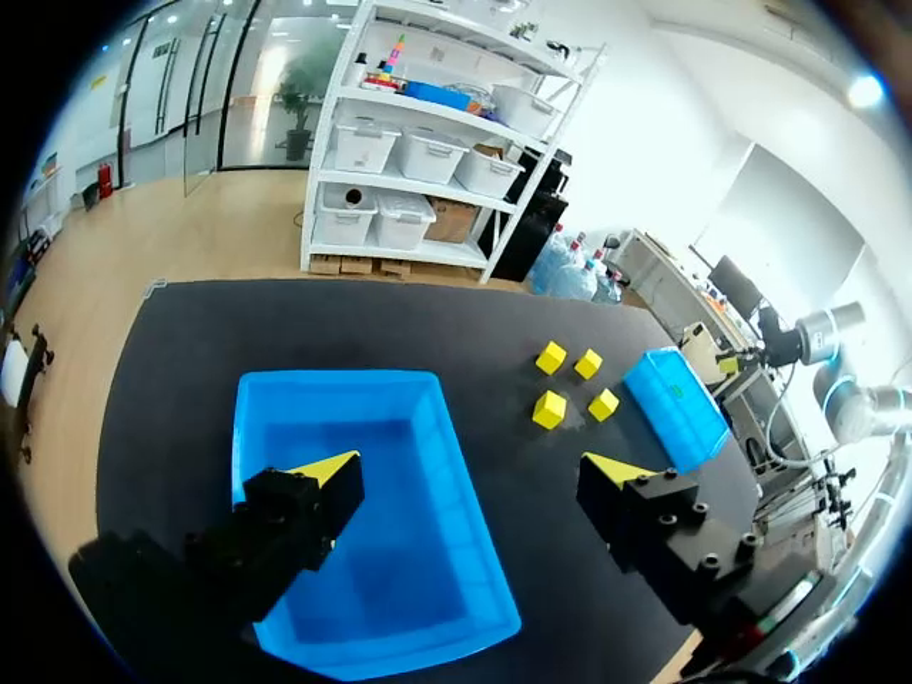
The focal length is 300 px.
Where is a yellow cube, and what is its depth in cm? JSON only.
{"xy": [549, 412], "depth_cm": 34.5}
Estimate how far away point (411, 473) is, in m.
0.26
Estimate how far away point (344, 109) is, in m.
1.15
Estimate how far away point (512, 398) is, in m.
0.37
